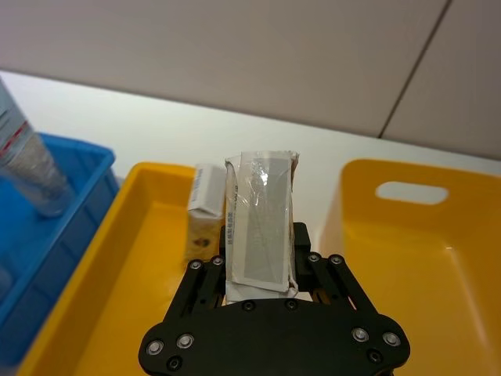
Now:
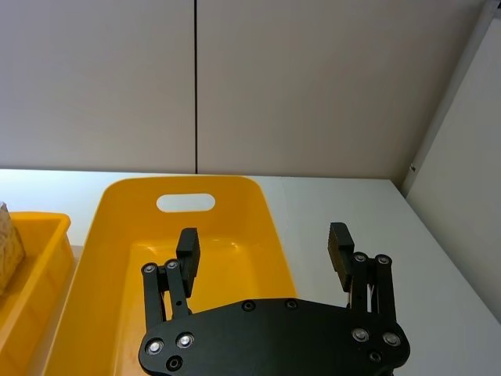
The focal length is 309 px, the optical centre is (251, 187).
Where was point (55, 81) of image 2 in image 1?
[264, 13]
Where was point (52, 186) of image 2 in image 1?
[233, 134]
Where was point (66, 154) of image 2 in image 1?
[245, 97]
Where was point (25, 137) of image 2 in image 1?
[211, 75]
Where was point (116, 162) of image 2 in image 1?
[295, 112]
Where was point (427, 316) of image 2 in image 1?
out of view
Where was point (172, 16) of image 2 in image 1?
out of view
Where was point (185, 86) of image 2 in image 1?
[424, 32]
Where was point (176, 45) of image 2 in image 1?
out of view
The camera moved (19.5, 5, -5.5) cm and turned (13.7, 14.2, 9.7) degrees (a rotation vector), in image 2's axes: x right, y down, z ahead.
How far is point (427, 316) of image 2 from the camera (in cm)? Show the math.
Same point in image 1: out of view, so can't triangulate
Depth ≈ 41.9 cm
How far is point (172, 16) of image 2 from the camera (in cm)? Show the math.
Same point in image 1: out of view, so can't triangulate
Depth ≈ 43.9 cm
